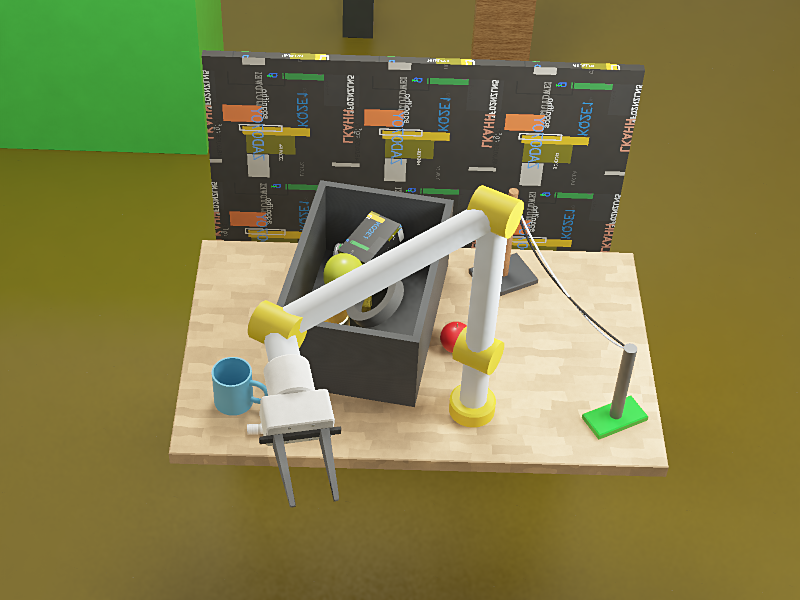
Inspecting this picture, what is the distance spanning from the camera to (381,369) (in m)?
2.431

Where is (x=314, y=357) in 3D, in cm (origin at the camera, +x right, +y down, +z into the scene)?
(-15.1, 10.2, 244.1)

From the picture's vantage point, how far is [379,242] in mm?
2581

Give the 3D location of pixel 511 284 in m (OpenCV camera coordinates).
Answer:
(0.217, -0.030, 2.696)

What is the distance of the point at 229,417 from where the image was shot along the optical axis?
2453 millimetres

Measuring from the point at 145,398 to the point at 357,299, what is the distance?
149.5 centimetres

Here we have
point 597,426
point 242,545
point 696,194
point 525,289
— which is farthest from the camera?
point 696,194

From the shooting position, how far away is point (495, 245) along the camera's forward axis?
7.111ft

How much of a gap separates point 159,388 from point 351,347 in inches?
47.45

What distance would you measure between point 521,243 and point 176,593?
1.095m

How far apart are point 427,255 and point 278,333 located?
0.257m

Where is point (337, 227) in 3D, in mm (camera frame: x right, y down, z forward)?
(-123, -142, 2717)

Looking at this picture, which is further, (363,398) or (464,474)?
(464,474)

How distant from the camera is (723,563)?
317.2 cm

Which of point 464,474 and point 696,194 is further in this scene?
point 696,194

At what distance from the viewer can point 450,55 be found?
454.4cm

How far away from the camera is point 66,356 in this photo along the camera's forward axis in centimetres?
354.7

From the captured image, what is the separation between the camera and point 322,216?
2.666 metres

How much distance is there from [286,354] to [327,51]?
2652 millimetres

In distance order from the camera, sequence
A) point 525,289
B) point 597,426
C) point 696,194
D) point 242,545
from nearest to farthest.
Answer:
1. point 597,426
2. point 525,289
3. point 242,545
4. point 696,194

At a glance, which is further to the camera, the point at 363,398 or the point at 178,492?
the point at 178,492

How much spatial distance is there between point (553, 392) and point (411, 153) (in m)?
0.682

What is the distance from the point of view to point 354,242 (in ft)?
8.501
